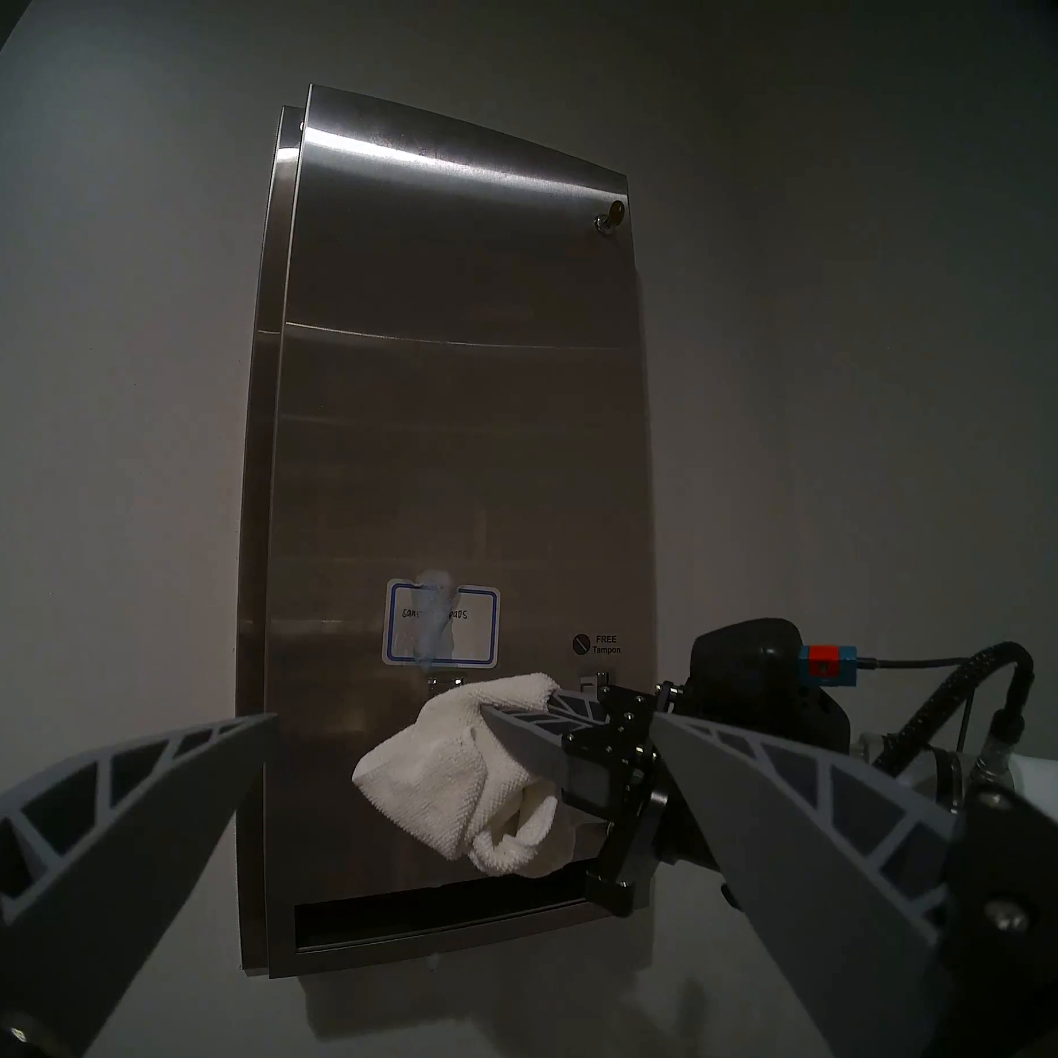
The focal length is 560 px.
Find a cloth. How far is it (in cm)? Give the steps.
Pixel: (444, 788)
Endpoints: (446, 691), (489, 875)
Size in the image = sqrt((489 - 446)^2 + (875 - 691)^2) = 189 px
Physical size ≈ 9.7 cm
Depth = focal length * physical size / size in the image = 560 * 9.7 / 189 = 28.7 cm
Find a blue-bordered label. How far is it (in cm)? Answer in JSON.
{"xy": [442, 625], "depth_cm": 39.9}
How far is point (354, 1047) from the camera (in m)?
0.40
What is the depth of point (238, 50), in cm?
43.6
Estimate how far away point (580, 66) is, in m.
0.58
